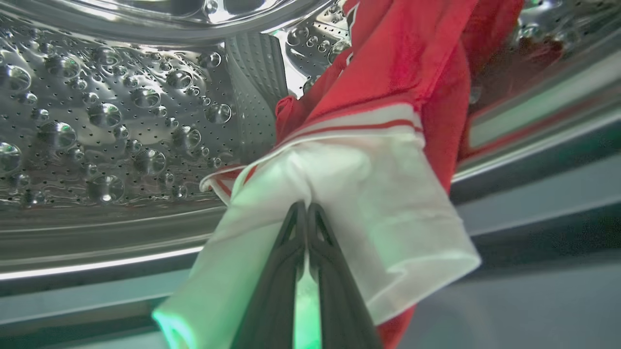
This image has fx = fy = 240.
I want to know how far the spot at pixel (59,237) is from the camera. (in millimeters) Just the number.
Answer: 110
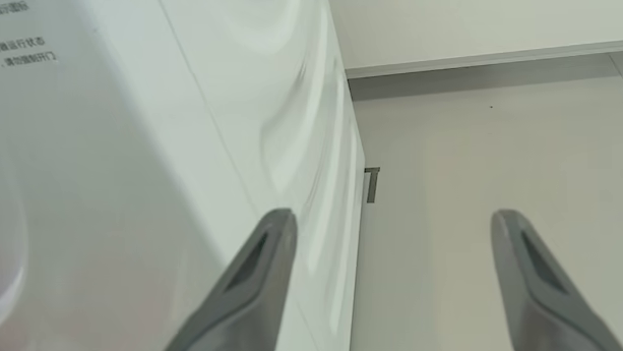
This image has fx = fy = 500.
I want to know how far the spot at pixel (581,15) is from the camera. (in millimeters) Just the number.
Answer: 806
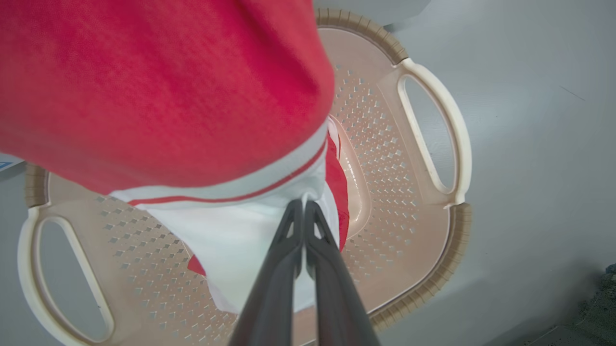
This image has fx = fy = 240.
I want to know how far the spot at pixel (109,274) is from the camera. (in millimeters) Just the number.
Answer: 175
